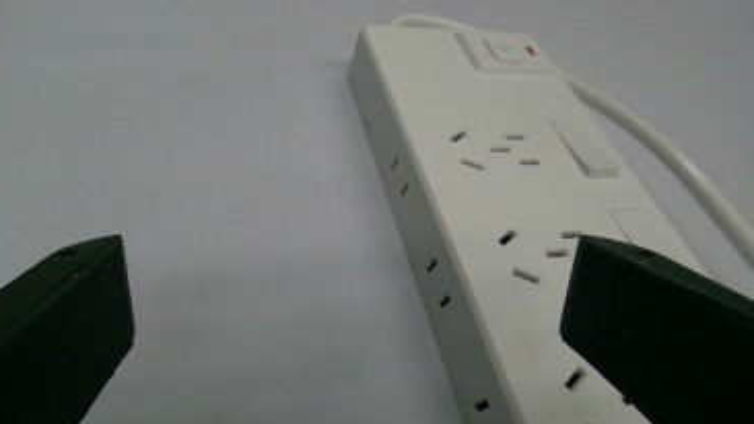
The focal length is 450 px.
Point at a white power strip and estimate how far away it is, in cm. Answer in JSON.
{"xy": [507, 175], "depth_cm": 15.2}
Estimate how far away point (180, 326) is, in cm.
13.2
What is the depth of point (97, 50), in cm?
19.3
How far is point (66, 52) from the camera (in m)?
0.190
